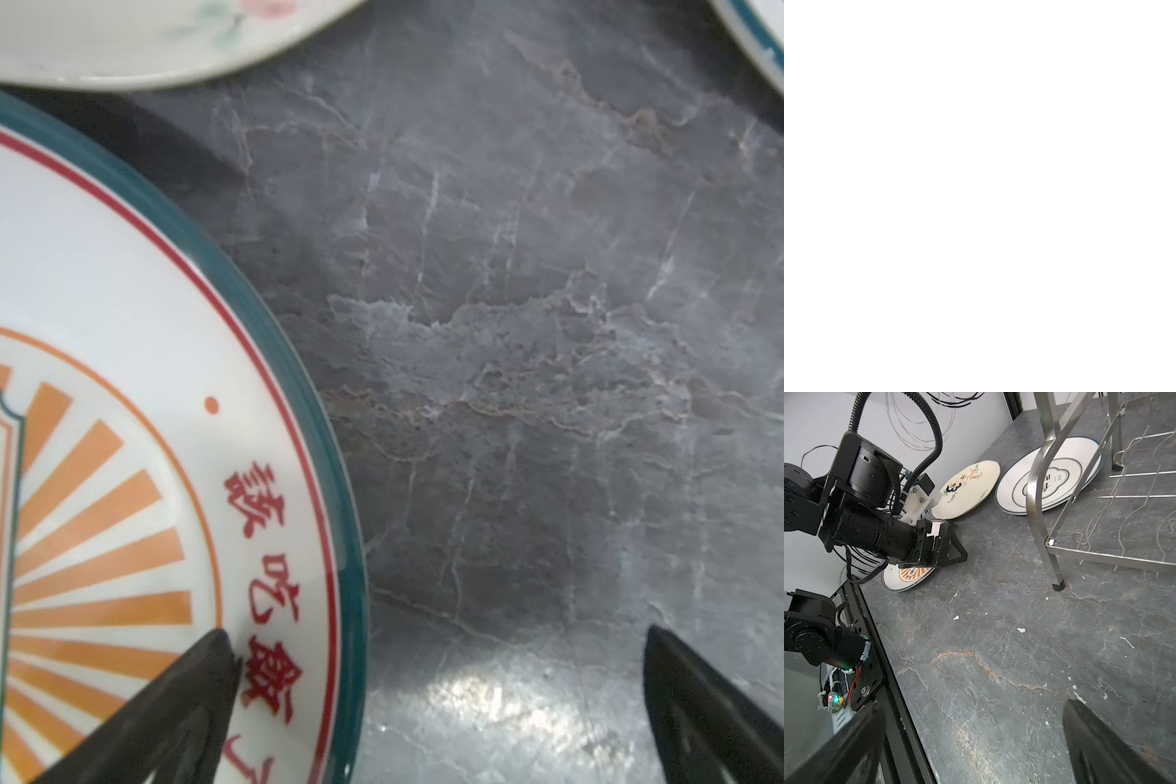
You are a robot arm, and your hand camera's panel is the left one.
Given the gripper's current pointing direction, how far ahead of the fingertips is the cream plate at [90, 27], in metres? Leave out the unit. 0.047
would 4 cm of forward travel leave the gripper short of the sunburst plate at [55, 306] no
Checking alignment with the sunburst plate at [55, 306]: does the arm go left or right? left
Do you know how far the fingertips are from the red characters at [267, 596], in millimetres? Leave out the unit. 39
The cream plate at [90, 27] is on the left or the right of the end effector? left
